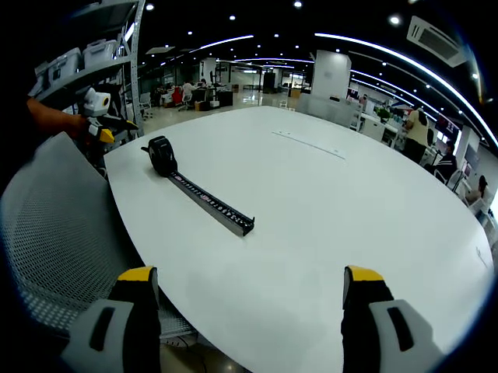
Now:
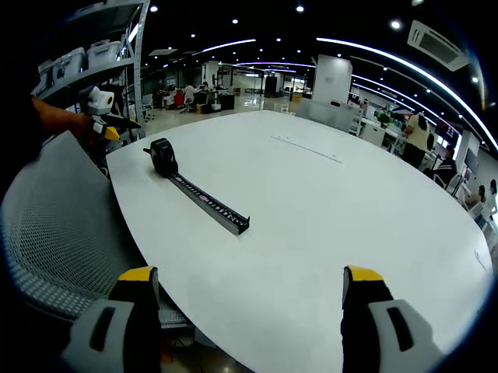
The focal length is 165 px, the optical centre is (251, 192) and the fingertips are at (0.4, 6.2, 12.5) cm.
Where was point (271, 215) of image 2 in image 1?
[276, 214]
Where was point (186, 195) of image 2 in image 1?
[186, 194]
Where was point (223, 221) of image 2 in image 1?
[226, 221]
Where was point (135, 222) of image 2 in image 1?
[133, 224]
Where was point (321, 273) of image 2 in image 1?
[322, 270]
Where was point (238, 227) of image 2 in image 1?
[242, 228]
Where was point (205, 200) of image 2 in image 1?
[207, 200]
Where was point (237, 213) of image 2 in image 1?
[241, 213]
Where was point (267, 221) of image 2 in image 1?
[270, 219]
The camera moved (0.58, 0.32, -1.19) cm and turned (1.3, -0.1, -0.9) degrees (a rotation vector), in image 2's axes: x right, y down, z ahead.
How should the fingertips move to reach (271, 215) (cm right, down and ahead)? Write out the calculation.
Same point in image 1: (276, 214)
Lens distortion: small
With the camera's turn undone = (276, 214) rotated by (-1.3, 0.1, 0.9) degrees = (276, 218)
Parallax in x = 276 - 271 = 5 px, too small to triangulate
Depth ≈ 28.9 cm
Right of the camera ≈ 3.6 cm
Down from the camera ≈ 4.2 cm
Offset = (right, down, depth) - fingertips = (3.6, 4.2, 28.9) - (0.4, 6.2, 12.5) = (3.2, -2.0, 16.4) cm
Between the fingers? no
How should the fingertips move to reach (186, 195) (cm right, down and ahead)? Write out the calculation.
Same point in image 1: (186, 194)
Lens distortion: small
With the camera's turn undone = (186, 194) rotated by (-1.3, 0.1, 0.9) degrees = (186, 197)
Parallax in y = 197 - 195 = 2 px, too small to triangulate
Depth ≈ 31.5 cm
Right of the camera ≈ -13.2 cm
Down from the camera ≈ 0.7 cm
Offset = (right, down, depth) - fingertips = (-13.2, 0.7, 31.5) - (0.4, 6.2, 12.5) = (-13.6, -5.5, 19.0) cm
Between the fingers? no
